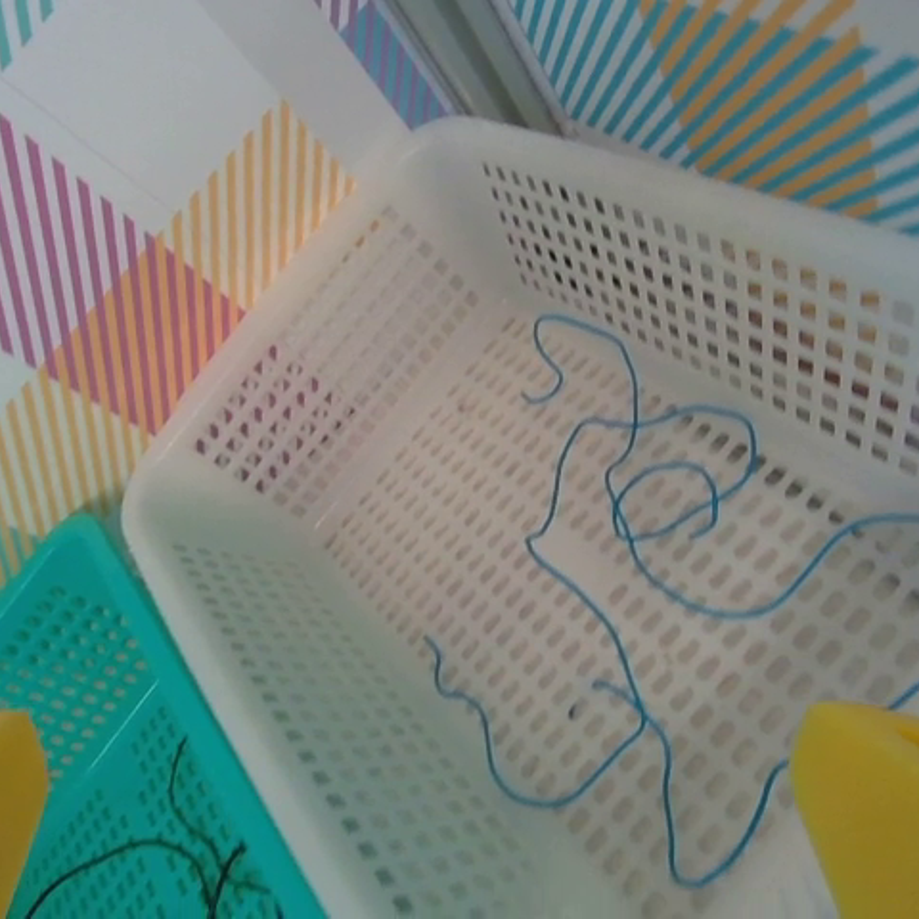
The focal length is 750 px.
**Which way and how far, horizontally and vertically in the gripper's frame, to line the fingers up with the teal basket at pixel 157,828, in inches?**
Left: 5 inches and down: 11 inches.

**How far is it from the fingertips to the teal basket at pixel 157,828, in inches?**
15 inches.

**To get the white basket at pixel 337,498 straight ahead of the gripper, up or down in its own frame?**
Down.

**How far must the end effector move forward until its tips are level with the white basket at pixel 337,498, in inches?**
12 inches.

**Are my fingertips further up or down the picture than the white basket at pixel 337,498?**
Down.

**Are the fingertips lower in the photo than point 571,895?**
No.

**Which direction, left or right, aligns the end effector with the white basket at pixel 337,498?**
Left.

